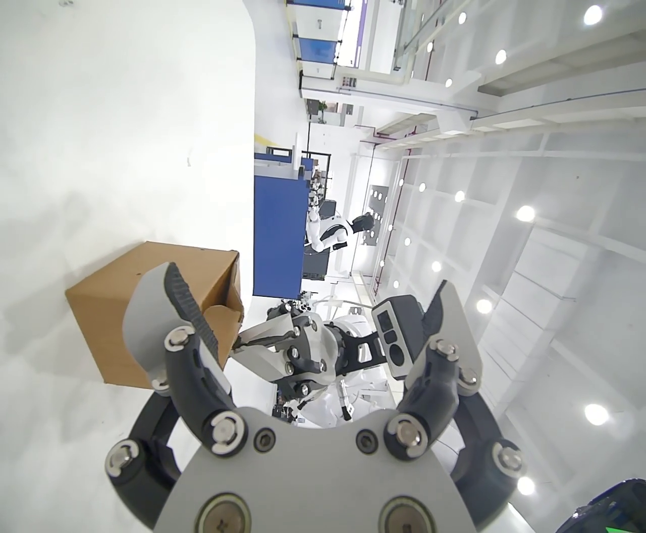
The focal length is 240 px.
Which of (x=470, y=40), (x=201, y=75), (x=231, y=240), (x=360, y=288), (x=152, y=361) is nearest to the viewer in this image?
(x=152, y=361)

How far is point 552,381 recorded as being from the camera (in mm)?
3658

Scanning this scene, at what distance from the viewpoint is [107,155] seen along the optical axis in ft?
0.50

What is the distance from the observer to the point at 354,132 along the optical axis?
6.81 m

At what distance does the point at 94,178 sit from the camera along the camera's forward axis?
0.14m

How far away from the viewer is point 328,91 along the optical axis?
17.539ft

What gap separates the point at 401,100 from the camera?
5.03 meters

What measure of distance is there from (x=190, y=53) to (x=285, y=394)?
1.125 feet

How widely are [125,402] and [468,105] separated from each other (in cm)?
669.2

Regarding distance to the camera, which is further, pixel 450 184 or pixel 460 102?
pixel 450 184

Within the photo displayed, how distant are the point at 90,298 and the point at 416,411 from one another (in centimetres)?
17.5

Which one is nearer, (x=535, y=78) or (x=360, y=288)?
(x=535, y=78)

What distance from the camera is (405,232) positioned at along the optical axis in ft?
23.43

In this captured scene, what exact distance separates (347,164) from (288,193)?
6740 millimetres

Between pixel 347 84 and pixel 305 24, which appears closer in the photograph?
pixel 305 24

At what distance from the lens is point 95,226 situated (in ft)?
0.50

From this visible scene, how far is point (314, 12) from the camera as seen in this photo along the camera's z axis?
356.1 centimetres

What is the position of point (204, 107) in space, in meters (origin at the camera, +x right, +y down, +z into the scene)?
(-0.131, -0.198, 0.279)

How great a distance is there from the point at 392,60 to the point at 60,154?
23.429 ft

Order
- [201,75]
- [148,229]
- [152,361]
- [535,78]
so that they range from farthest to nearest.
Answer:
[535,78] > [201,75] > [148,229] > [152,361]

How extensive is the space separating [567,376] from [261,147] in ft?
18.96

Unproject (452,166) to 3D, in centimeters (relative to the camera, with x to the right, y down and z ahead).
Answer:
(334.0, -256.1, 569.5)

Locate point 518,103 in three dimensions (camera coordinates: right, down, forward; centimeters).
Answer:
(373.8, -310.3, 408.9)
